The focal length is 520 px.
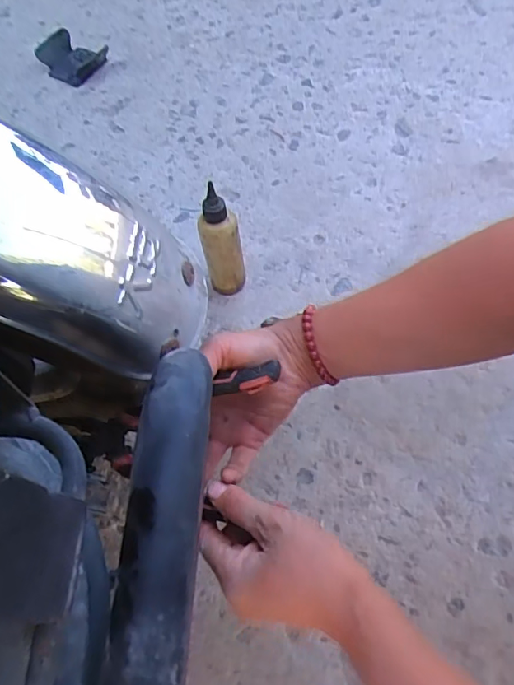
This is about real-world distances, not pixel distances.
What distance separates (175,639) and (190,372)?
0.340ft

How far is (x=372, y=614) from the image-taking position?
302mm

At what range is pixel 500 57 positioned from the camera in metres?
0.709

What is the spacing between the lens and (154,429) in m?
0.209

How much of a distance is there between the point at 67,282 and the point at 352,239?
41.4cm

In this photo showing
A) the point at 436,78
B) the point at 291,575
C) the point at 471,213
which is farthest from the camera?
the point at 436,78

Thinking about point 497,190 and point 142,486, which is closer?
point 142,486

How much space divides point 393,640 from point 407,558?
6.72 inches

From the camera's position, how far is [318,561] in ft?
1.053

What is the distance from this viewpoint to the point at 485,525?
0.461 m

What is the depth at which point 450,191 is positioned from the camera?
621mm

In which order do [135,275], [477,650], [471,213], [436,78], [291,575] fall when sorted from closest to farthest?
[135,275] → [291,575] → [477,650] → [471,213] → [436,78]

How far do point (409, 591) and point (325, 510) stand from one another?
9.4 cm

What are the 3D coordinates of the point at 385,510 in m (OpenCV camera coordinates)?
(0.116, 0.151, 0.471)

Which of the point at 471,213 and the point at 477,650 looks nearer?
the point at 477,650

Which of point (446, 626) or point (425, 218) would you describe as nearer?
point (446, 626)

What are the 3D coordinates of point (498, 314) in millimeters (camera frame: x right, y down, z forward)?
(156, -18, 337)

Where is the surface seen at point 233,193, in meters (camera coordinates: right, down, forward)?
(-0.029, -0.182, 0.641)

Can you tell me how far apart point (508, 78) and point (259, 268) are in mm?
440

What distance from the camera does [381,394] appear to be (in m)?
0.516

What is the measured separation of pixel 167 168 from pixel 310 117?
0.656 feet

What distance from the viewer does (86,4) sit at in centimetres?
80.2

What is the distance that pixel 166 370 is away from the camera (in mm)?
234
